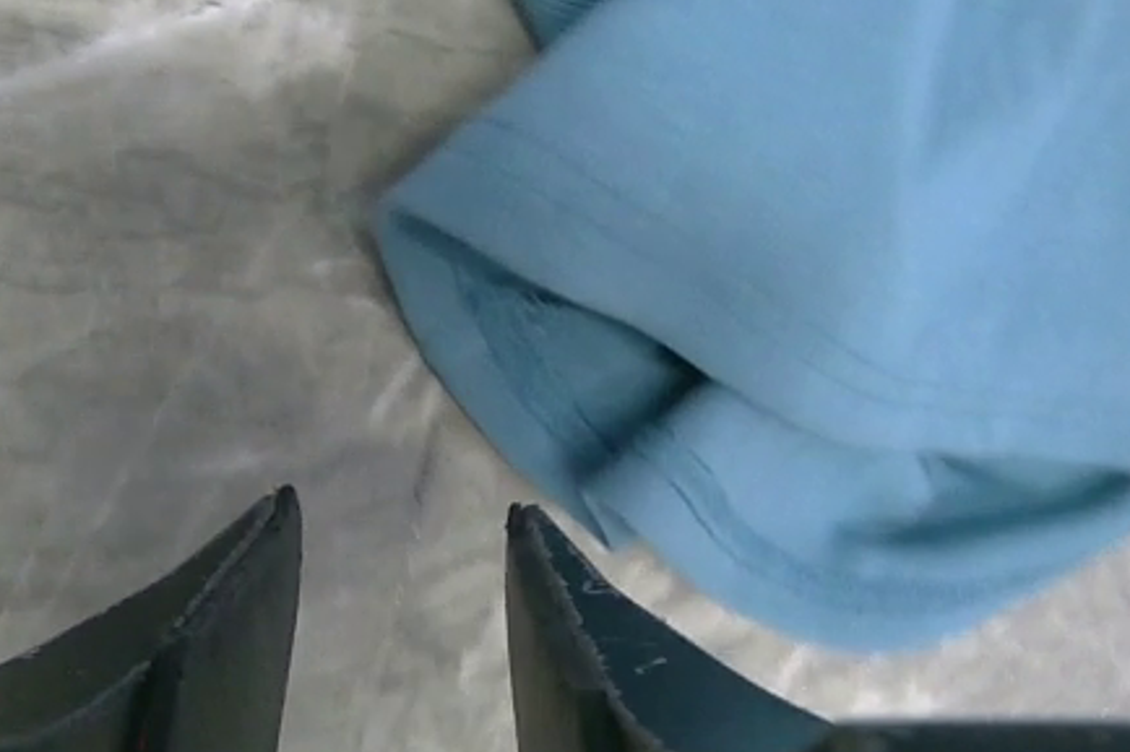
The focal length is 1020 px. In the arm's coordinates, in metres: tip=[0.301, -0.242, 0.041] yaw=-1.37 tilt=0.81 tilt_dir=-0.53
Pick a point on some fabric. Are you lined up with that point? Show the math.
Fabric: pixel (847, 266)
Spot straight below the gripper: (309, 463)
Gap right in the picture ≈ 0.087 m
Gap up in the picture ≈ 0.031 m
Picture right, in the arm's axes = (cos(yaw), sin(yaw)) = (cos(-1.37), sin(-1.37)) = (0.199, -0.980)
Picture up, in the arm's axes = (-sin(yaw), cos(yaw)) = (0.980, 0.199)
Move = gap right × picture right + gap up × picture up = 0.087 × (0.199, -0.980) + 0.031 × (0.980, 0.199) = (0.048, -0.079) m
New position = tip + move = (0.301, -0.242) + (0.048, -0.079) = (0.349, -0.321) m
Distance to move = √(0.048² + (-0.079)²) = 0.092 m
Lined up (within 0.02 m)? 0.092 ≥ 0.02, so no
